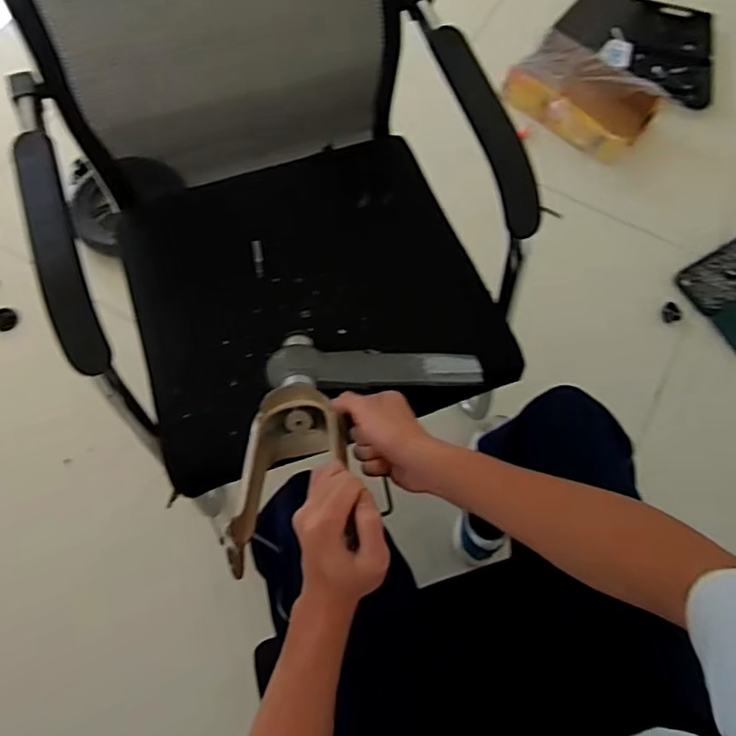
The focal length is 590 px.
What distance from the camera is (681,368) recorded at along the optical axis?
51.84 inches

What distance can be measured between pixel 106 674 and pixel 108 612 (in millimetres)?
109

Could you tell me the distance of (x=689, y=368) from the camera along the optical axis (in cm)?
131.1

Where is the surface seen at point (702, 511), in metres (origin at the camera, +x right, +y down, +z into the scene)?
(0.733, 0.314, 1.290)

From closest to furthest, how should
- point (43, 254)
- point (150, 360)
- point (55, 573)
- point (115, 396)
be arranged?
point (43, 254), point (115, 396), point (150, 360), point (55, 573)

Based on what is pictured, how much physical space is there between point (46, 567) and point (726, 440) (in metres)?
1.45

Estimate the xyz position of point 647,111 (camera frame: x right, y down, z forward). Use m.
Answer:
(0.683, -0.627, 1.443)

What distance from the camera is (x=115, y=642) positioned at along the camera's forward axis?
1.12m

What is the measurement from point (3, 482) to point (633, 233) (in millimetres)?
1397

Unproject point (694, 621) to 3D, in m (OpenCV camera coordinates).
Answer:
(0.210, 0.163, 0.379)

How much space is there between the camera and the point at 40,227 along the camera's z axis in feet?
1.95

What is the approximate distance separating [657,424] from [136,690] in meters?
1.21

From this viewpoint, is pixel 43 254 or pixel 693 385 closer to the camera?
pixel 43 254

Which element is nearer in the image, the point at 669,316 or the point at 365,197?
the point at 365,197

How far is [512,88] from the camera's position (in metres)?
1.49

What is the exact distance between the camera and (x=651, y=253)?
129.6cm

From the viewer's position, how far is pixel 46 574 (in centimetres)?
111.5

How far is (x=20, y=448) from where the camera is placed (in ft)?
3.81

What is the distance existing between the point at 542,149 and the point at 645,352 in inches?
22.90

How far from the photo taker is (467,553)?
1095 mm

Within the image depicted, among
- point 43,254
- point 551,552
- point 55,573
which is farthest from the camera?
point 55,573

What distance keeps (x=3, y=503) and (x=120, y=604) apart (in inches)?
11.59

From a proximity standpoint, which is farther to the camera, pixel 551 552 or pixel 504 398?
pixel 504 398
